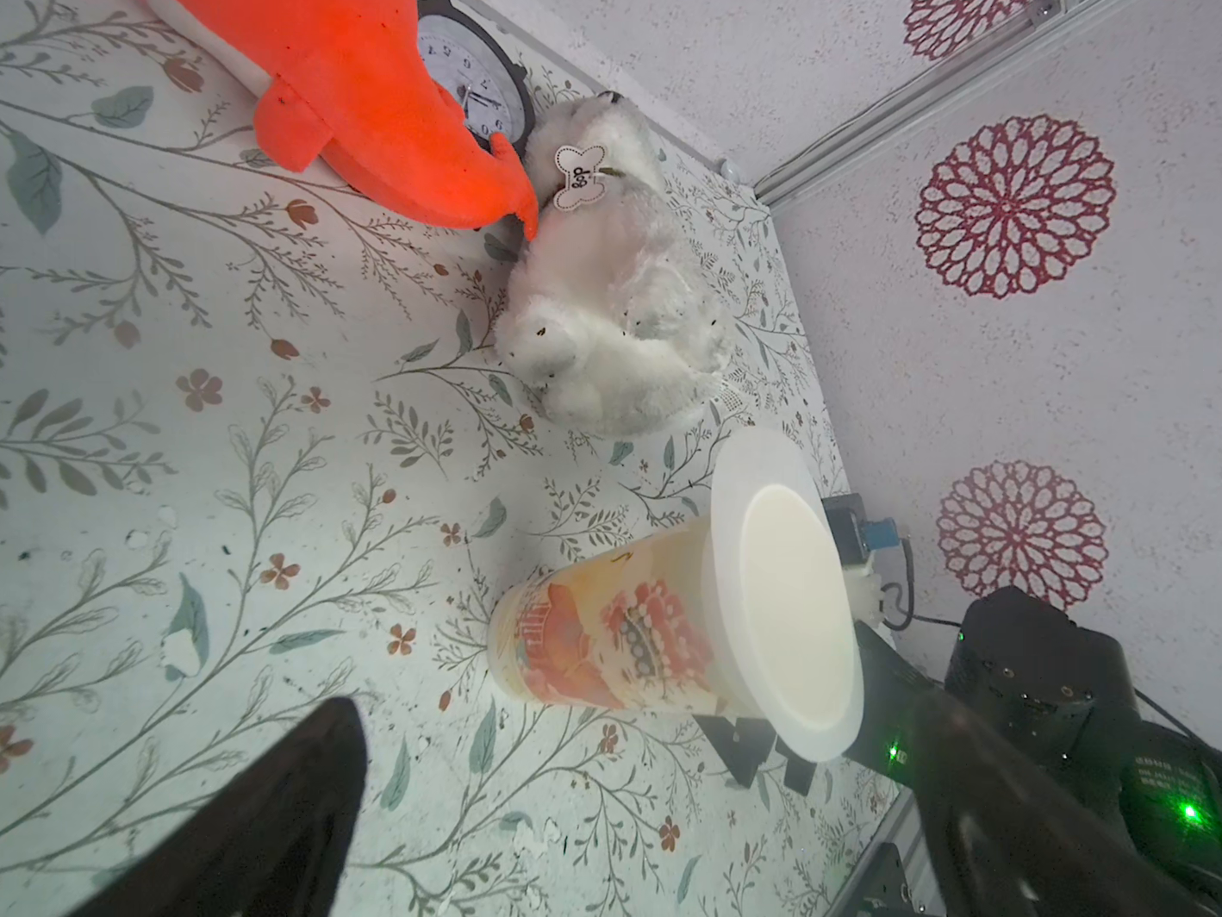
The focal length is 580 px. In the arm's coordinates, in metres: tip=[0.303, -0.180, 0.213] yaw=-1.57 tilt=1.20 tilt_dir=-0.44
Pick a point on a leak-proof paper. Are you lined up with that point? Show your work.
Leak-proof paper: at (798, 592)
Where the gripper would land if it went straight down: (240, 743)
Offset right in the picture: about 0.138 m
Offset up in the picture: about 0.049 m
Picture right, in the arm's axes = (cos(yaw), sin(yaw)) = (cos(-1.57), sin(-1.57)) = (0.001, -1.000)
Picture up, in the arm's axes = (-sin(yaw), cos(yaw)) = (1.000, 0.001)
Move = offset right * picture right + offset up * picture up = 0.138 * (0.001, -1.000) + 0.049 * (1.000, 0.001) = (0.049, -0.138) m
Goal = tip + move = (0.303, -0.180) + (0.049, -0.138) = (0.352, -0.318) m
Length of the move = sqrt(0.049^2 + (-0.138)^2) = 0.146 m
Lined up (within 0.02 m)? 0.146 >= 0.02, so no
